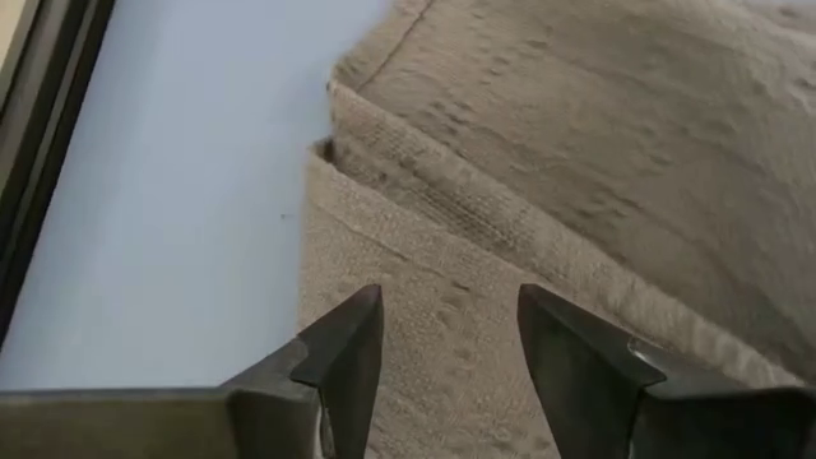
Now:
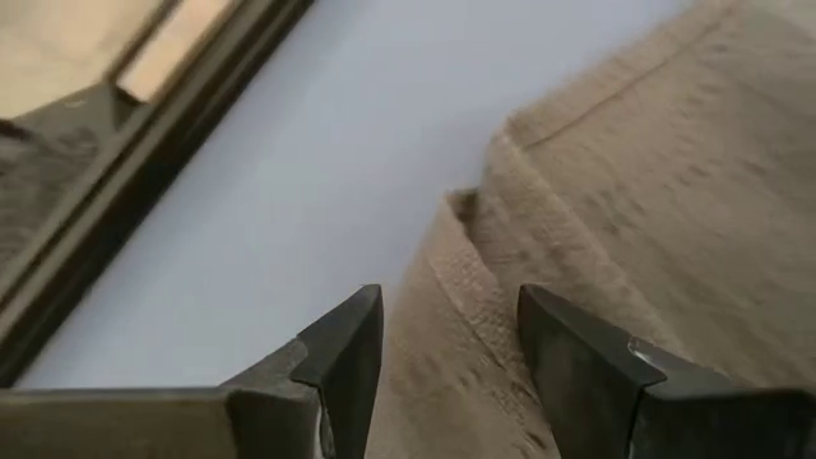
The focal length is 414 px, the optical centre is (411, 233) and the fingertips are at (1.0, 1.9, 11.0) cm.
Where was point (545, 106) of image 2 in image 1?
[364, 46]
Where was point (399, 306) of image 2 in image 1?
[307, 254]
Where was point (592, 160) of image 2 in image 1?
[417, 79]
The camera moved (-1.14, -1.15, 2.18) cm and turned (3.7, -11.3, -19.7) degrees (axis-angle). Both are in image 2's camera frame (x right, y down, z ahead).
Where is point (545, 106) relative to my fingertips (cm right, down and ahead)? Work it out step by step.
Match in image 1: (364, 46)
Lens distortion: small
With the camera's turn undone = (364, 46) rotated by (-3.7, 11.3, 19.7) degrees = (505, 84)
Shift in x = 505 - 545 = -40 px
Pixels from centre = 505 - 411 = 94 px
Depth = (focal length * move right - pixels from centre * move ahead) / shift = (414 * (-1.14) - 94 * 2.18) / (-40) = (-471.96 - 204.92) / (-40) = -676.88 / (-40) = 16.9 cm
Right of the camera = (x - centre x) * depth / focal length = (545 - 411) * 16.9 / 414 = 5.5 cm
Down from the camera = (y - centre y) * depth / focal length = (106 - 233) * 16.9 / 414 = -5.2 cm
Offset = (right, down, depth) - fingertips = (5.5, -5.2, 16.9) - (1.0, 1.9, 11.0) = (4.5, -7.1, 5.9) cm
Is that point where the fingertips would close? no
